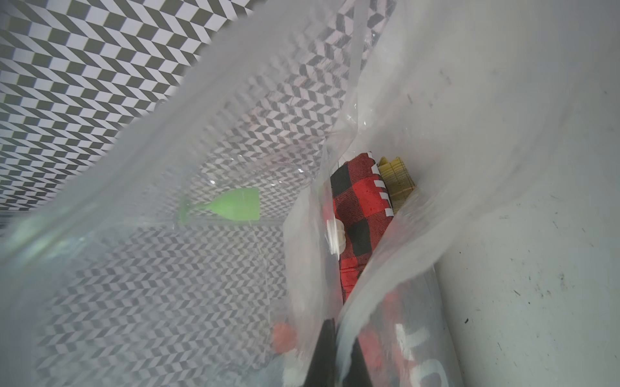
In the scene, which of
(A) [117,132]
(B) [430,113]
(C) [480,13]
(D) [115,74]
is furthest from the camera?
(A) [117,132]

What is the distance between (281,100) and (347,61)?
0.12 metres

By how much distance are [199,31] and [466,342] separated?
481 millimetres

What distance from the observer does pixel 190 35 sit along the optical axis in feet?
1.00

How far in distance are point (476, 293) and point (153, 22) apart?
48.2 cm

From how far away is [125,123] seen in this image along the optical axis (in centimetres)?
40.6

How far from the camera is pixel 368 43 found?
318 mm

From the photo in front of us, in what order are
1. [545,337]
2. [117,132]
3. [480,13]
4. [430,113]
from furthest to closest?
[117,132] > [430,113] > [480,13] > [545,337]

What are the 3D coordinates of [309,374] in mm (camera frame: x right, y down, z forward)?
(-2, 47, 62)

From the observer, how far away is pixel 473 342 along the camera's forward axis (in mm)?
208

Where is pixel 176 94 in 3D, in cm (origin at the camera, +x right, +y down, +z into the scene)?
(-20.0, -13.7, 30.7)

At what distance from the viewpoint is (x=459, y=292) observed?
0.22 meters

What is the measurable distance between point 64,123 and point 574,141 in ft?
2.18

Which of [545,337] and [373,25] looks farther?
[373,25]

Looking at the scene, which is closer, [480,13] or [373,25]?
[480,13]

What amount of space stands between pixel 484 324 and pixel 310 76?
0.35 meters

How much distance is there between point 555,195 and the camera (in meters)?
0.16

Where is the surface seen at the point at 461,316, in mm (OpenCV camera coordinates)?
(146, 112, 220)

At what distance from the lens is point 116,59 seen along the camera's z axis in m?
0.31

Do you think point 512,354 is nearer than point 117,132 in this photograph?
Yes

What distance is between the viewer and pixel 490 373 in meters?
0.19

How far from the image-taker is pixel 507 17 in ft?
0.62

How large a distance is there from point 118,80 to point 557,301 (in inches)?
22.29
